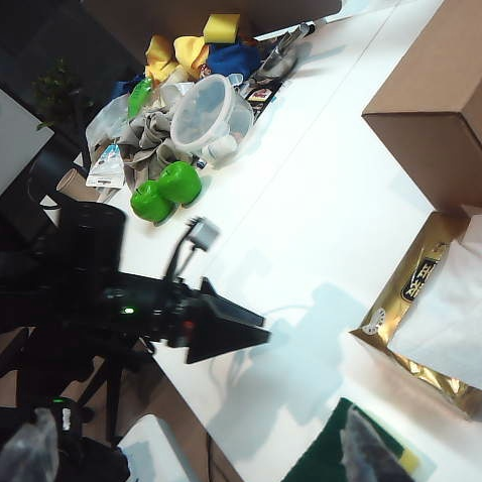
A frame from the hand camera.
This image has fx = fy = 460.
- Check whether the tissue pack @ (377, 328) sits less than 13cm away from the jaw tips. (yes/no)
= no
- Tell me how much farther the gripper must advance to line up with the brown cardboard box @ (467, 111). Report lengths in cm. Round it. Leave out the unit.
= 22
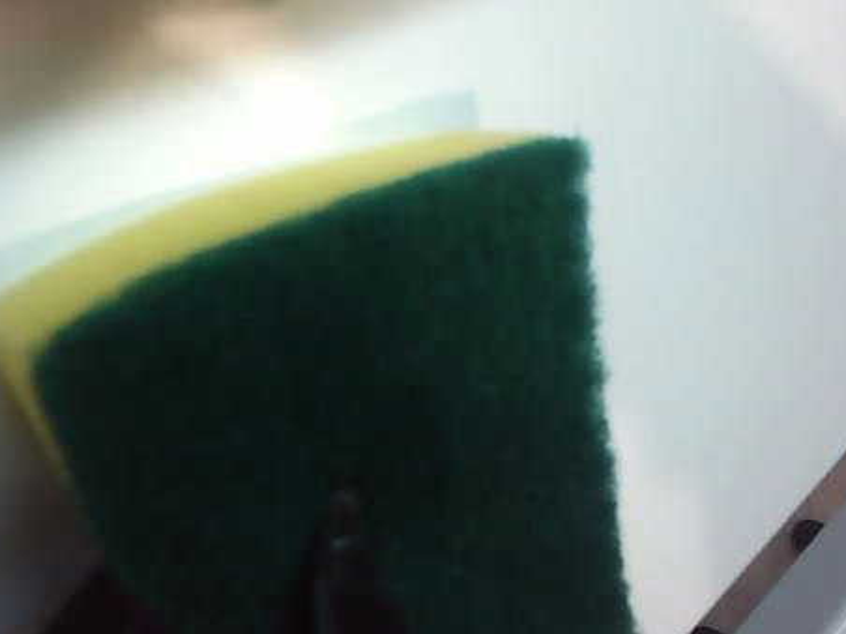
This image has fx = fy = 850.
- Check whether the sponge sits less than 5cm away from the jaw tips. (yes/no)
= yes
